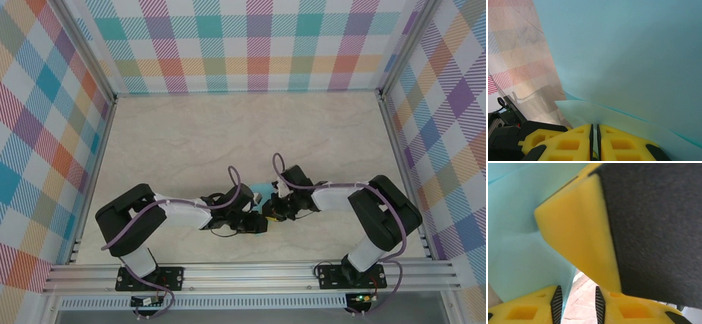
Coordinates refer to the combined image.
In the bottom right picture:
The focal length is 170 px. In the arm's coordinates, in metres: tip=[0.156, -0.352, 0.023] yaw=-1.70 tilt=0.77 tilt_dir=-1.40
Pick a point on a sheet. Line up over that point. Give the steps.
Sheet: at (504, 233)
Spot straight below the gripper: (568, 288)
Error right in the image: about -0.032 m
Error up in the image: about 0.039 m
Image right, in the arm's axes = (cos(yaw), sin(yaw)) = (cos(-1.70), sin(-1.70)) = (-0.129, -0.992)
Image up, in the arm's axes = (-sin(yaw), cos(yaw)) = (0.992, -0.129)
Move = error right * image right + error up * image up = -0.032 * (-0.129, -0.992) + 0.039 * (0.992, -0.129) = (0.043, 0.027) m
Goal = tip + move = (0.156, -0.352) + (0.043, 0.027) = (0.199, -0.325) m
Length of the move = sqrt(0.043^2 + 0.027^2) = 0.051 m
Lined up to begin with (within 0.02 m)? 0.051 >= 0.02, so no
